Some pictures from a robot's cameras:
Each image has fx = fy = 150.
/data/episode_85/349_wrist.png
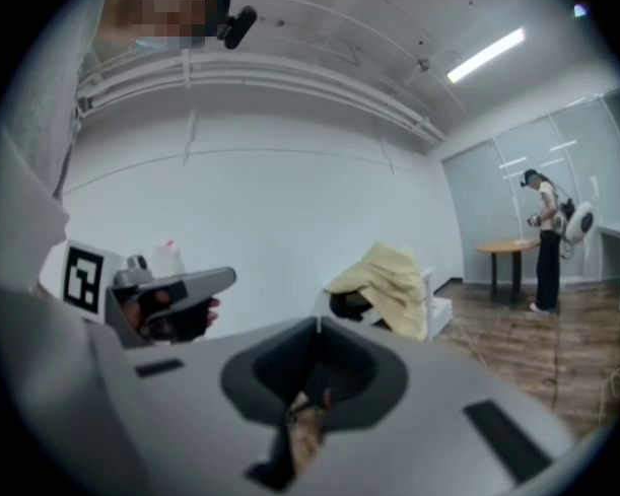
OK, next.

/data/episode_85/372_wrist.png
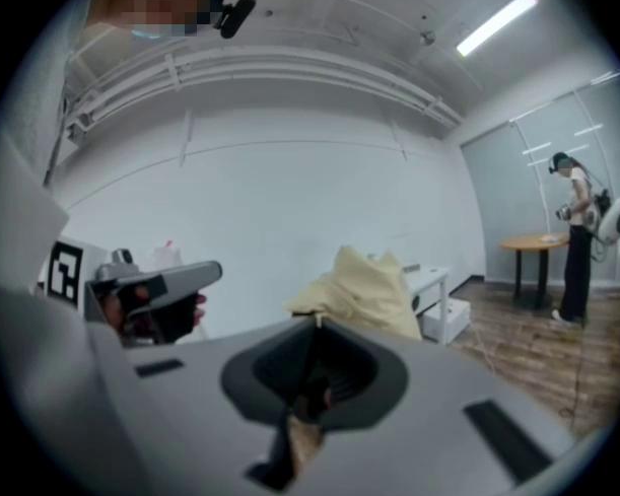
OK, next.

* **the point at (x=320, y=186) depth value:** 4.3ft
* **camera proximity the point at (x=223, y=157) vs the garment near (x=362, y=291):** the garment near (x=362, y=291)
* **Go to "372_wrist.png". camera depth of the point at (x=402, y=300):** 0.7ft
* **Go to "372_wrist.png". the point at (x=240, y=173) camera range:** 3.9ft
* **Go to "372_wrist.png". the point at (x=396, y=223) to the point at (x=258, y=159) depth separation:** 0.9ft
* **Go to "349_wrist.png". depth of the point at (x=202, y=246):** 3.6ft
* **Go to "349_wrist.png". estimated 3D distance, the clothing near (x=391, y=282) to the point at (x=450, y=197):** 10.2ft
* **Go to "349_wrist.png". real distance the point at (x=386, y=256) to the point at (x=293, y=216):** 3.6ft
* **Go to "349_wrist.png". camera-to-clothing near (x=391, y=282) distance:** 1.1ft
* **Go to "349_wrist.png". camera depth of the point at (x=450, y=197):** 6.8ft
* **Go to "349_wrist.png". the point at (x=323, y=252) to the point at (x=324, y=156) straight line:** 3.5ft
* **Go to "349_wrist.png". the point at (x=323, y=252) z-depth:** 4.6ft
